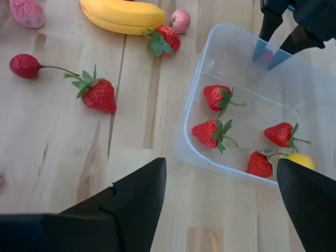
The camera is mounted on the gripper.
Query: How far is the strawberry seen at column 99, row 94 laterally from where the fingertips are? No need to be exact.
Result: left: 4 in
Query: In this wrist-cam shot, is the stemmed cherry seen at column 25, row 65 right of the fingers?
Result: no
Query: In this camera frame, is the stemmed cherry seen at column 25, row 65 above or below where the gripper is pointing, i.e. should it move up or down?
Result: up
